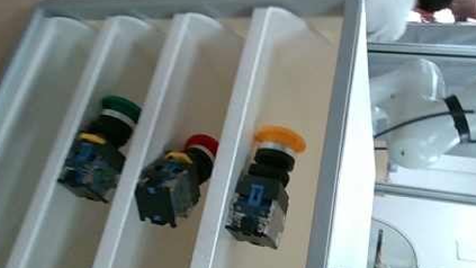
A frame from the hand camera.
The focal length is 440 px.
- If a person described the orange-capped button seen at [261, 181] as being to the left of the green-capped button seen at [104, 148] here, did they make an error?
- yes
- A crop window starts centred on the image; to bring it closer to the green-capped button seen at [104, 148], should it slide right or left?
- left
